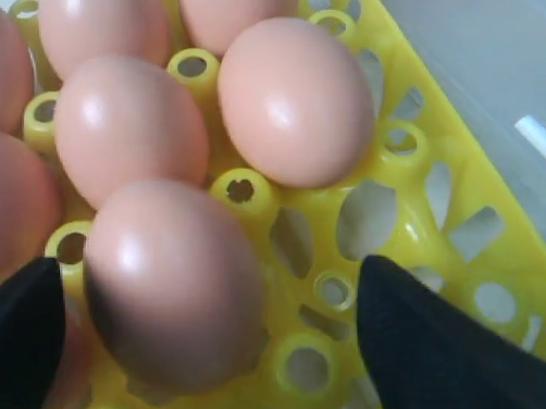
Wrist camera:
> For a straight-on approach to the tray at (422, 213), what lateral and vertical repositioning does the gripper need first? Use a full sentence.
To face the tray at (422, 213) head-on, the hand should translate 6.0 cm to the right and 0.3 cm up.
> Along the gripper's axis, how far is the tray at (422, 213) ahead of the jaws? Use a full sentence.
Ignoring sideways offset, the tray at (422, 213) is ahead of the fingertips along the gripper's axis by 3.5 cm.
